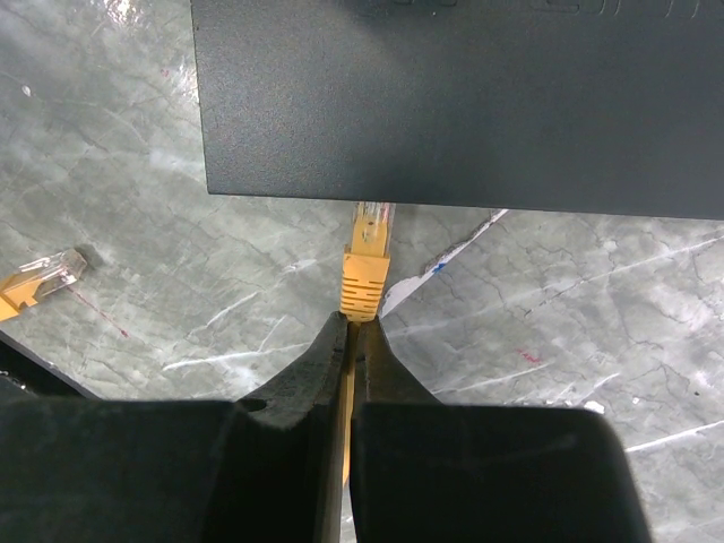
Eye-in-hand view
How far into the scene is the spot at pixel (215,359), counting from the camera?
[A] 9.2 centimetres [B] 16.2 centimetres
[B] 16.2 centimetres
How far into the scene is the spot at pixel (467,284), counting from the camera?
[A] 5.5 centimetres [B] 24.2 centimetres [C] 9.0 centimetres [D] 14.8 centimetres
[D] 14.8 centimetres
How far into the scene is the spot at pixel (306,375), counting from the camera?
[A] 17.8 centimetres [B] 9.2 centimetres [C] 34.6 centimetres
[B] 9.2 centimetres
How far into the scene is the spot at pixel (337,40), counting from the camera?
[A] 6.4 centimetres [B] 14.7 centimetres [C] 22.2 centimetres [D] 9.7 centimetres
[D] 9.7 centimetres
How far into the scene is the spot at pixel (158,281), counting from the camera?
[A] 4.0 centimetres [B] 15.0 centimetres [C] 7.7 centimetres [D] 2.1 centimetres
[B] 15.0 centimetres
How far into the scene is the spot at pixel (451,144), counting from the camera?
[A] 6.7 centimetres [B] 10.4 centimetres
[B] 10.4 centimetres
